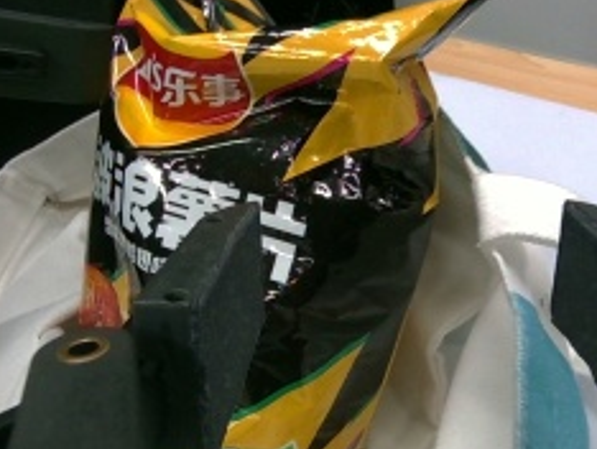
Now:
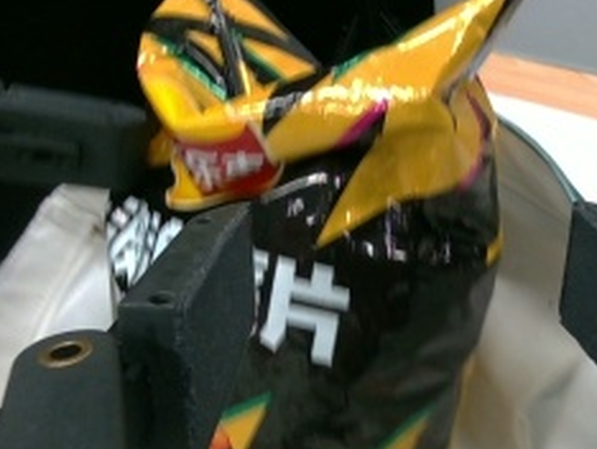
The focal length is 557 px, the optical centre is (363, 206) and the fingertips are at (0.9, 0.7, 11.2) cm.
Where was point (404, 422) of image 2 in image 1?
[344, 347]
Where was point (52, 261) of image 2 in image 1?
[4, 230]
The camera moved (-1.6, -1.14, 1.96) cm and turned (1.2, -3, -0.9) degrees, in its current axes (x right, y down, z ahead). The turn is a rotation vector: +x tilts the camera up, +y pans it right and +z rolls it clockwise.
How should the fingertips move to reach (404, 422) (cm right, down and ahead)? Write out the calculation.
In image 1: (344, 347)
Lens distortion: small
Without the rotation = (344, 347) rotated by (-1.2, 3, 0.9) degrees = (371, 359)
Disparity in y = 359 - 422 = -63 px
Pixels from centre = 359 - 206 = 153 px
Depth = (focal length × move down - pixels from centre × move ahead) / disparity = (557 × (-1.14) - 153 × 1.96) / (-63) = (-634.98 - 299.88) / (-63) = -934.86 / (-63) = 14.8 cm
Right of the camera = (x - centre x) × depth / focal length = (404 - 363) × 14.8 / 557 = 1.1 cm
Down from the camera = (y - centre y) × depth / focal length = (422 - 206) × 14.8 / 557 = 5.7 cm
From the fingertips = (right, down, depth) - fingertips = (1.1, 5.7, 14.8) - (0.9, 0.7, 11.2) = (0.2, 5.0, 3.6) cm
Would the fingertips close on that exact spot? no
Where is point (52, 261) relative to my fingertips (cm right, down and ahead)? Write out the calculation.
In image 1: (4, 230)
Lens distortion: small
Without the rotation = (4, 230) rotated by (-1.2, 3, 0.9) degrees = (43, 236)
Disparity in y = 236 - 261 = -25 px
Pixels from centre = 236 - 206 = 30 px
Depth = (focal length × move down - pixels from centre × move ahead) / disparity = (557 × (-1.14) - 30 × 1.96) / (-25) = (-634.98 - 58.8) / (-25) = -693.78 / (-25) = 27.8 cm
Right of the camera ≈ -15.7 cm
Down from the camera ≈ 2.8 cm
From the fingertips = (right, down, depth) - fingertips = (-15.7, 2.8, 27.8) - (0.9, 0.7, 11.2) = (-16.6, 2.1, 16.6) cm
Would the fingertips close on that exact spot? no
